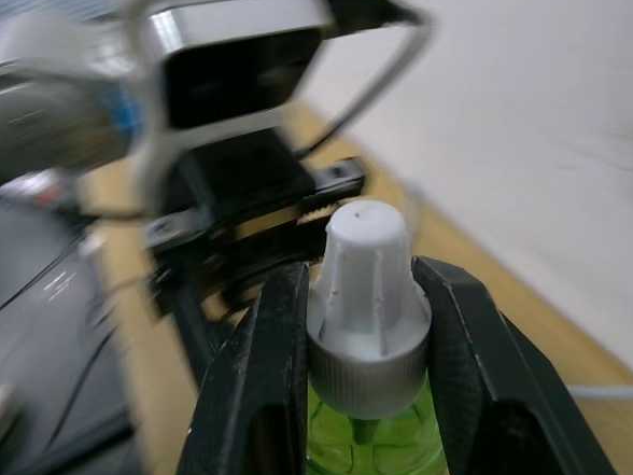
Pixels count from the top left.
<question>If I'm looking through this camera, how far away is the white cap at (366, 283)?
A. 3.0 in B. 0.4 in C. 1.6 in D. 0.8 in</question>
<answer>A.</answer>
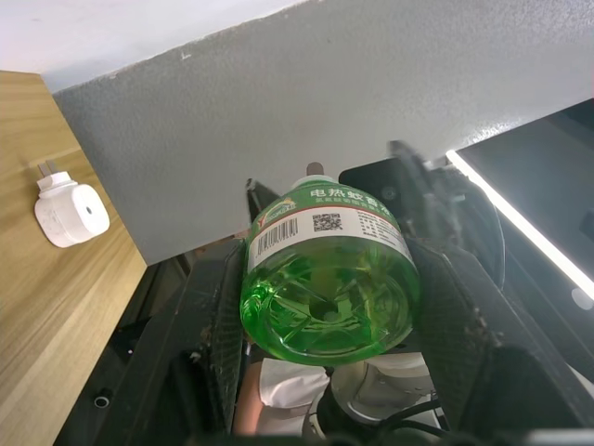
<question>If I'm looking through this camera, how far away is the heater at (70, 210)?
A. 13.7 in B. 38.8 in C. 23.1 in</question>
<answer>A.</answer>
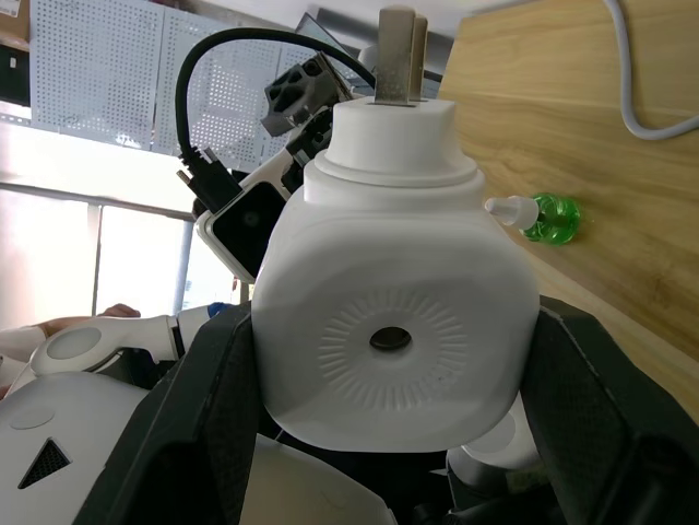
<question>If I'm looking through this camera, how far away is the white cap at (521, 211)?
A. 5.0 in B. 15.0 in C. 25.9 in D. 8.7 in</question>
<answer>B.</answer>
